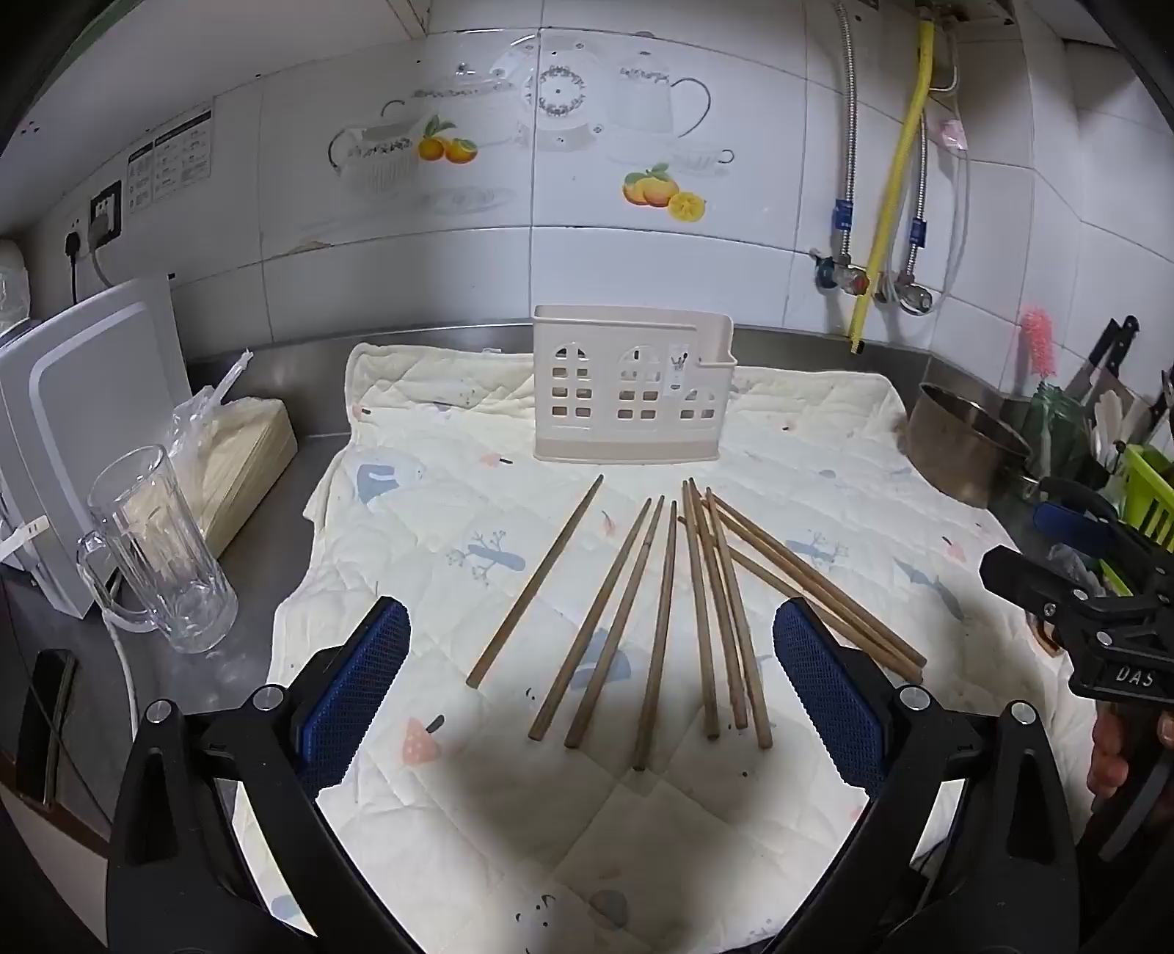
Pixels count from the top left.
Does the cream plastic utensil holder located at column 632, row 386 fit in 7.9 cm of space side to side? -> No.
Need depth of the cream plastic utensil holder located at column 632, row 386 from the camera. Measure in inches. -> 15.9 in.
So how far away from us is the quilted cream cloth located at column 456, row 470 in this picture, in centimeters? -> 41.5 cm.
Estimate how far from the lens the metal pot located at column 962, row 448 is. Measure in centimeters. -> 38.7 cm.
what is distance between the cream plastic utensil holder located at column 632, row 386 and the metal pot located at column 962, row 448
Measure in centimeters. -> 39.0 cm.
